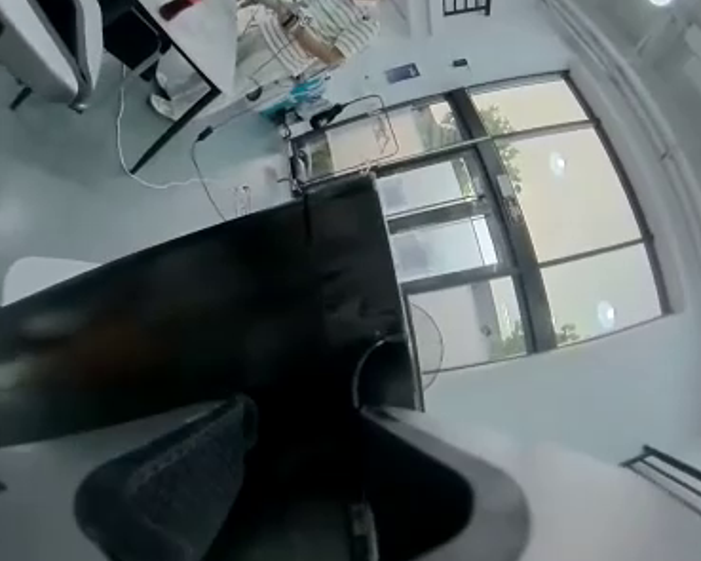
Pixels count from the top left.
nearer to lens (the surface at (x=523, y=329) / the surface at (x=399, y=128)) = surface at (x=523, y=329)
point-to-point distance the surface at (x=523, y=329)–the surface at (x=559, y=396) (feet) = 2.7
sensor-to-surface at (x=565, y=261) distance (feet) = 10.4
